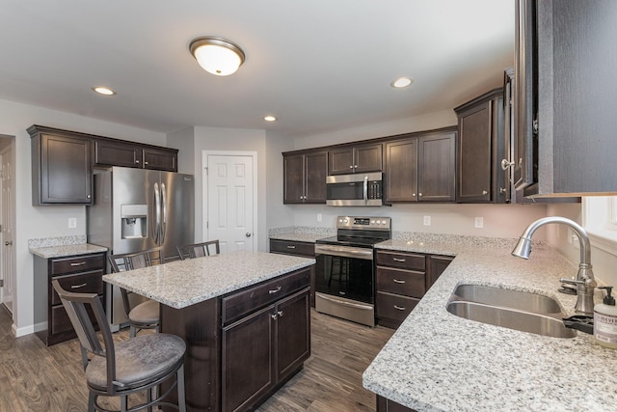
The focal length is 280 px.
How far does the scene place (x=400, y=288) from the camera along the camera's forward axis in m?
2.98

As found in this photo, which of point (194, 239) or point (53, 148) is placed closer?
point (53, 148)

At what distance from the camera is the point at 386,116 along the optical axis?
3.47 metres

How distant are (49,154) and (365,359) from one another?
3.77 meters

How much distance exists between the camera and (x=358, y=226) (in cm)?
388

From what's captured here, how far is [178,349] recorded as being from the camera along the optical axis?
145 centimetres

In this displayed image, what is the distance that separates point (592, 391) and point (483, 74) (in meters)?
2.39

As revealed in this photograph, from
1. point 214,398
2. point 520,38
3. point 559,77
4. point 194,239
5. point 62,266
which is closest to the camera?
point 559,77

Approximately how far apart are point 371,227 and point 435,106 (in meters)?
1.65

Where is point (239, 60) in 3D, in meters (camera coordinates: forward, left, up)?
(1.98, 0.49, 1.04)

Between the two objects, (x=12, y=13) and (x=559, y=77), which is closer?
(x=559, y=77)

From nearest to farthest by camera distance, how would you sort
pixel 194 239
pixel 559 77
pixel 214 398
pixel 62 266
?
pixel 559 77 → pixel 214 398 → pixel 62 266 → pixel 194 239

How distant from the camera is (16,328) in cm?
290

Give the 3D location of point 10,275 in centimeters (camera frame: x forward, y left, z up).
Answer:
(336, 363, -84)

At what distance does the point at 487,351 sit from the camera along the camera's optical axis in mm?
837

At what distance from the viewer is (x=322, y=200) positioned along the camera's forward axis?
3959 mm

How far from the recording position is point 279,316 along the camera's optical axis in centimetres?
194

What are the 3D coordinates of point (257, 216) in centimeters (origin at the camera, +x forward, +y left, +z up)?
(400, 73, -15)

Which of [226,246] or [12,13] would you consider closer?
[12,13]

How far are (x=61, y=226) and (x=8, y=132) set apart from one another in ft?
3.55

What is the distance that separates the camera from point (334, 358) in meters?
2.48

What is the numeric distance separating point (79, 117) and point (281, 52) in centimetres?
297

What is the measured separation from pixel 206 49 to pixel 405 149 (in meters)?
2.36
